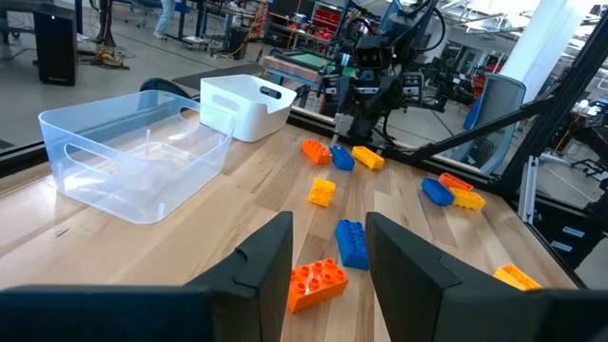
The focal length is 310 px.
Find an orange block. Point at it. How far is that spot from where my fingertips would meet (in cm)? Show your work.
Where the fingertips would meet: at (334, 227), depth: about 11.0 cm
Orange block: at (319, 280), depth: about 28.6 cm
Ahead = object depth - fingertip depth = 28.6 - 11.0 = 17.6 cm
Right of the fingertips: about 0.2 cm
Down from the fingertips: about 8.0 cm
Straight-line distance = sqrt(ahead^2 + right^2 + down^2) = sqrt(17.6^2 + 0.2^2 + 8.0^2) = 19.3 cm
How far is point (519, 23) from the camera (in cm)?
367.5
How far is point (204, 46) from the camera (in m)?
4.919
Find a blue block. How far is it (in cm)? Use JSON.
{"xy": [349, 229], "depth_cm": 37.4}
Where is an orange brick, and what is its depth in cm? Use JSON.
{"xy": [450, 180], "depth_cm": 63.9}
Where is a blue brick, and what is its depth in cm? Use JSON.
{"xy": [343, 161], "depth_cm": 58.6}
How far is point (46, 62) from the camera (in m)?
2.697
